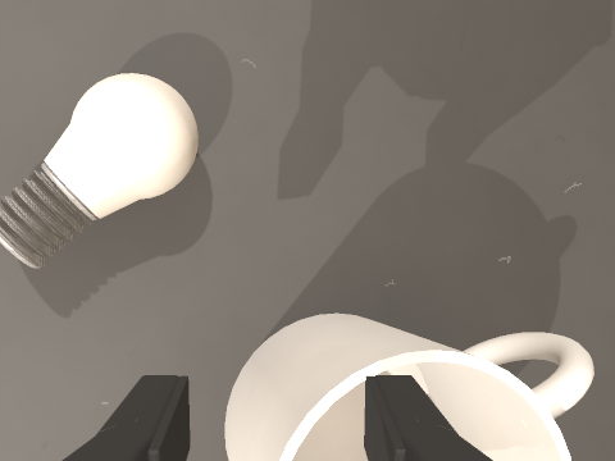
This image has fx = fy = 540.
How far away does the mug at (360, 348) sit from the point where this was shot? Depth: 15.4 cm.
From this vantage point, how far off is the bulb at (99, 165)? Approximately 16.3 cm.
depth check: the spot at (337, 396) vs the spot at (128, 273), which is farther That would be the spot at (128, 273).
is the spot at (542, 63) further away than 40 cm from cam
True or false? False
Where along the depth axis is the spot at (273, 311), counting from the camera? About 21.4 cm.
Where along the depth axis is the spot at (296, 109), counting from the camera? Its depth is about 21.9 cm.
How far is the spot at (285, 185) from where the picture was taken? It's roughly 21.7 cm from the lens.
